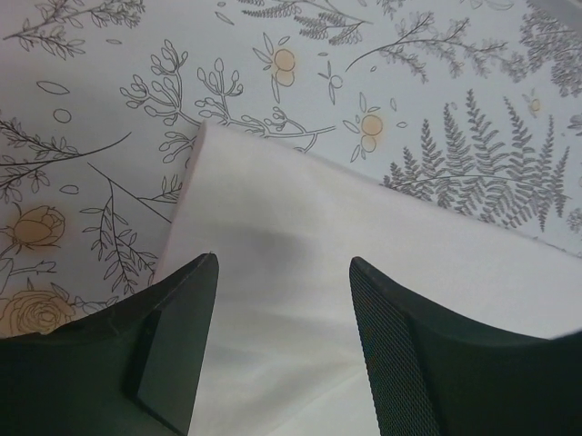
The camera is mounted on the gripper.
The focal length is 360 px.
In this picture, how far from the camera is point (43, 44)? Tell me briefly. About 141 mm from the camera.
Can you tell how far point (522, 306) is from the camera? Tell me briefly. Somewhere near 247 mm.
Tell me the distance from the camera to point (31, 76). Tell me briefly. 141 mm from the camera.
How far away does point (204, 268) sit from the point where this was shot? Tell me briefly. Approximately 130 mm.
